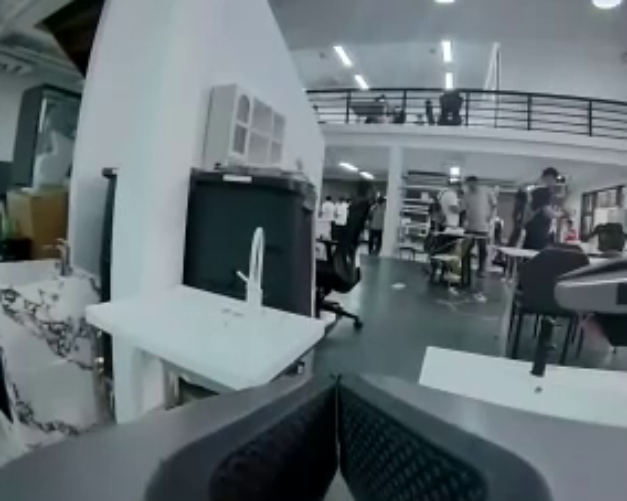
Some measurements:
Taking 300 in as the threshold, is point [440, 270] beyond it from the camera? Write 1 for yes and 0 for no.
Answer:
0
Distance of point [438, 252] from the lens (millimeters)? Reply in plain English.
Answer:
Seen from the camera, point [438, 252] lies at a depth of 4334 mm.
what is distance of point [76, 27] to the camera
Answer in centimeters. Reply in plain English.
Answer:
Point [76, 27] is at a depth of 237.2 cm.
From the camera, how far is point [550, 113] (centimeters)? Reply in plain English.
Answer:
Point [550, 113] is at a depth of 559.7 cm.
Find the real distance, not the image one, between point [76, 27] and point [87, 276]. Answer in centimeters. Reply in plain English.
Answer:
distance from point [76, 27] to point [87, 276] is roughly 267.8 cm
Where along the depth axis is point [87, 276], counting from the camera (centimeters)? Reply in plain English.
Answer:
Point [87, 276] lies at roughly 139.1 cm from the camera.
